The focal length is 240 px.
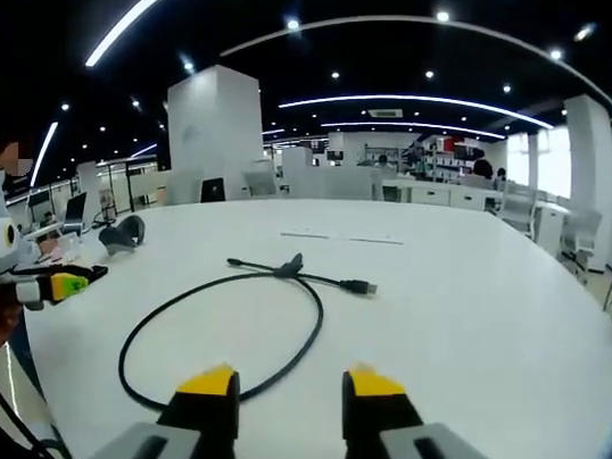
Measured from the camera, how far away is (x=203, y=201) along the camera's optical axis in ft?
8.931

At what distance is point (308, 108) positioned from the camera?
5525 mm

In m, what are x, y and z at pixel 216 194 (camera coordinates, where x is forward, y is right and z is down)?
(2.785, -1.087, -0.445)

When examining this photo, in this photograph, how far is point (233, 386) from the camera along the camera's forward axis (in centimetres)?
8.1

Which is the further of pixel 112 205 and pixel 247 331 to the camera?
pixel 112 205

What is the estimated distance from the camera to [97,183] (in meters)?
4.341

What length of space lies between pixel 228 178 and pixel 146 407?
10.272 feet

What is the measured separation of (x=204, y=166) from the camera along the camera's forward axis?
2950 millimetres

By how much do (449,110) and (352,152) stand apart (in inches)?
116.97

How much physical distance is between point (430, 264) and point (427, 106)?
623.1 centimetres

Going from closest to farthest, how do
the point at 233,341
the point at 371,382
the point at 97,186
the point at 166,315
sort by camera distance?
1. the point at 371,382
2. the point at 233,341
3. the point at 166,315
4. the point at 97,186

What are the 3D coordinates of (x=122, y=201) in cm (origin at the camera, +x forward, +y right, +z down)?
(504.3, -489.3, -91.3)

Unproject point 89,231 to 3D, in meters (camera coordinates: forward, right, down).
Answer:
(1.001, -1.291, -0.037)

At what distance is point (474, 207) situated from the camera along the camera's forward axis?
77.86 inches

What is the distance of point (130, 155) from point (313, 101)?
5006 millimetres

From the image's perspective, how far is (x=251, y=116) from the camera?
335.1 cm

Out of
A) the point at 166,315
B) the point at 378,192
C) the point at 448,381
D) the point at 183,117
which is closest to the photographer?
the point at 448,381

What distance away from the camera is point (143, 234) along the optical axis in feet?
1.960

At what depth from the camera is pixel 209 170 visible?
294.3cm

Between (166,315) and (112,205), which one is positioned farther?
(112,205)

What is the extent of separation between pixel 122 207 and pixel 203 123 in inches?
168.75

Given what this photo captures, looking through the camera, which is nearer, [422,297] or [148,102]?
[422,297]

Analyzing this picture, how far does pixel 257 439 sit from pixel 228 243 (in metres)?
0.476
